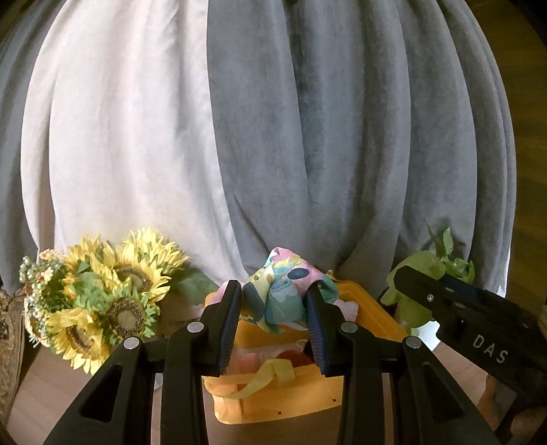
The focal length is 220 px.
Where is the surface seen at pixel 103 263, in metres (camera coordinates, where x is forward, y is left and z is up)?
(0.201, 0.203, -0.047)

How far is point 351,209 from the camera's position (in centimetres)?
40.1

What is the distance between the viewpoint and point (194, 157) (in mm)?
328

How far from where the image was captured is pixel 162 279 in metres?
0.243

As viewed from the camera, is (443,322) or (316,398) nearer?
(443,322)

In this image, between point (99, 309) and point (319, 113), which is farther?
point (319, 113)

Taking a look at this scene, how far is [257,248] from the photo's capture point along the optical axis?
0.441 metres

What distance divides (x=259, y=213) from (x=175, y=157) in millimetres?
163

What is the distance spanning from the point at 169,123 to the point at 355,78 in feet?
1.067

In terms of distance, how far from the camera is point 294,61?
28.2 cm

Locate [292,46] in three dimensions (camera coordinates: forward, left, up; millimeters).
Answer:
(266, -31, 279)

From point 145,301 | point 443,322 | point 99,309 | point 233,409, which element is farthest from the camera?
point 233,409

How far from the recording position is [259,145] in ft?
1.030

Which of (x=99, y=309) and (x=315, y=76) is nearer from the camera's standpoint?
(x=99, y=309)

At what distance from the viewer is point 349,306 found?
1.163ft

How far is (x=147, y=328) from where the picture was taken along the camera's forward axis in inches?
6.99

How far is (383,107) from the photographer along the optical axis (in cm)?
29.3

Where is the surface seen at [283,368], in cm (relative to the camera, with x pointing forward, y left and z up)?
(20.2, -1.1, -15.9)

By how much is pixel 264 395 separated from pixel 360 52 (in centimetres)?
60.6

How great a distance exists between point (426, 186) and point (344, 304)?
0.285 metres

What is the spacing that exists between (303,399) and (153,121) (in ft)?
1.597

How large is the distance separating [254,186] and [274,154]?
0.063m

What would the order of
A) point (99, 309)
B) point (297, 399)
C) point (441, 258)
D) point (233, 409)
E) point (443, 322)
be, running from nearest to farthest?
point (443, 322), point (99, 309), point (233, 409), point (297, 399), point (441, 258)
